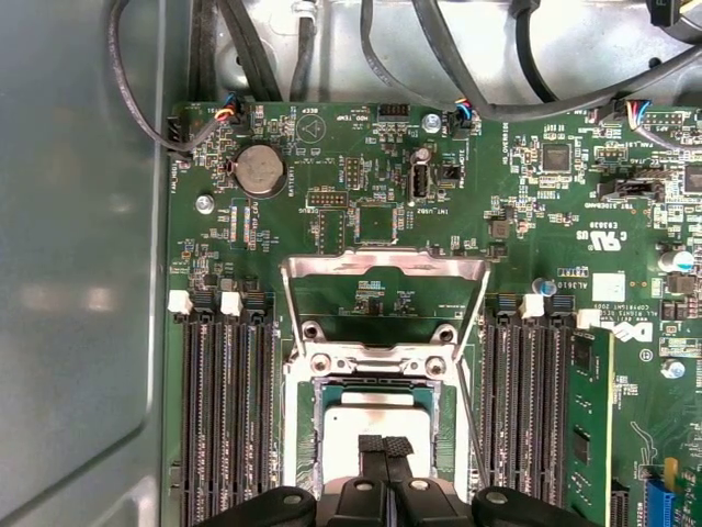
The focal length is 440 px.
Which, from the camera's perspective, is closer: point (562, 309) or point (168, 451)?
point (562, 309)

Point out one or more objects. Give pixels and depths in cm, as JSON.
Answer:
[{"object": "cpu", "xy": [346, 419], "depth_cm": 17.2}]

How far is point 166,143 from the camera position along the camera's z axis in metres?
0.164

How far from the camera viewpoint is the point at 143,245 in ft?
0.563

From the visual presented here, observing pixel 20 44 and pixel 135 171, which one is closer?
pixel 20 44

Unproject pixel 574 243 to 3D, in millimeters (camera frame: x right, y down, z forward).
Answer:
(92, -11, 179)

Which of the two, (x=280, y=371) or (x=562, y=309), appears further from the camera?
(x=280, y=371)

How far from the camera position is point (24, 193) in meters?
0.111

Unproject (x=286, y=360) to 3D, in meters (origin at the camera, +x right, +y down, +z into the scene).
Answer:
(-0.027, 0.038, 0.181)

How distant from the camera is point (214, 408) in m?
0.181

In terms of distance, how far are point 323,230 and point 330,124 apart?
0.045m

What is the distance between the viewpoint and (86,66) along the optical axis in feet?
0.441

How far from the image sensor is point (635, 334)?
17.7 centimetres

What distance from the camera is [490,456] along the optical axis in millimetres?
177

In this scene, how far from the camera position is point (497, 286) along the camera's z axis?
18.0 cm

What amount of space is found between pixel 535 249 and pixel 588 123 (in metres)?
0.057

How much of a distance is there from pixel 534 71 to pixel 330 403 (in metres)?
0.162

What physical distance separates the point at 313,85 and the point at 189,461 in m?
0.174
